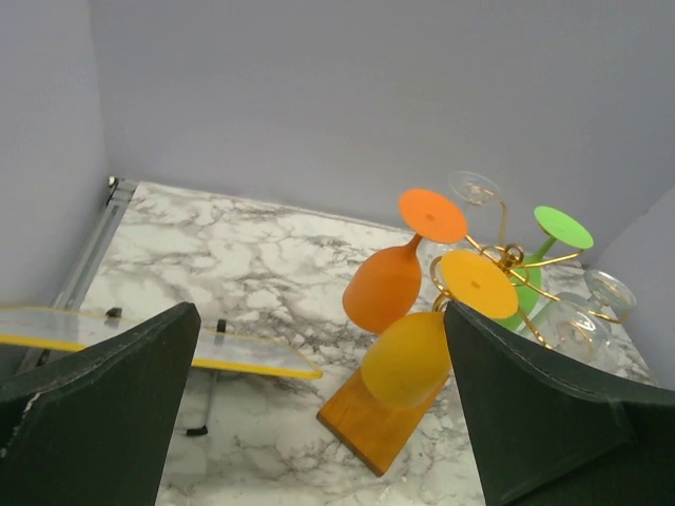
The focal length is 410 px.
Ranking the surface at (42, 137) and the rack at (508, 256) by depth, the farther comes out as the surface at (42, 137).
Ranking the surface at (655, 212) and the surface at (60, 122) by depth, the farther comes out as the surface at (655, 212).
Ranking the surface at (75, 304) and the surface at (149, 400) by depth, the farther comes out as the surface at (75, 304).
Ranking the surface at (88, 435) and the surface at (460, 105) by depth, the farther comes out as the surface at (460, 105).
The segment joining the surface at (42, 137) and the rack at (508, 256) has a length of 58.0cm.
The surface at (149, 400) and the surface at (655, 212) sit about 117.3cm from each other.
